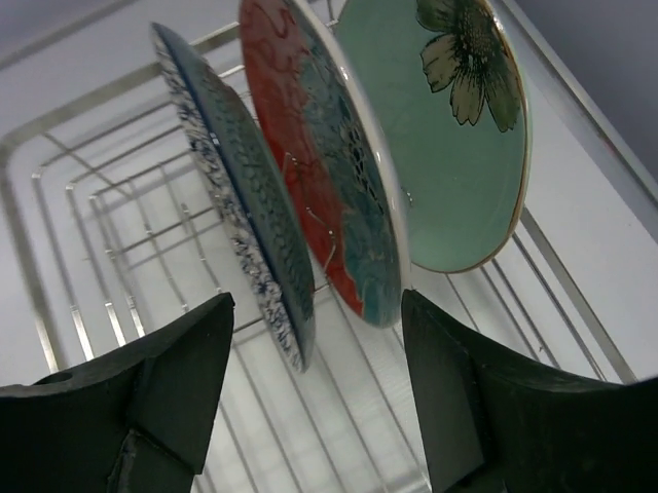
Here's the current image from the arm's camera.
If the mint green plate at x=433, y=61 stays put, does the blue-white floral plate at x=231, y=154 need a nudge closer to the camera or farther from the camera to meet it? Farther
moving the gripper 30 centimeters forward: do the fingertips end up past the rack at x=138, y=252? Yes
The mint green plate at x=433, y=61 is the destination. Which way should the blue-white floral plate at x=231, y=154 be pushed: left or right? Right
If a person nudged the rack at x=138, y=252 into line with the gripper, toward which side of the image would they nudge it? Right
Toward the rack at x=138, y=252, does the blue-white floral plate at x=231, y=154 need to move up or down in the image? Down
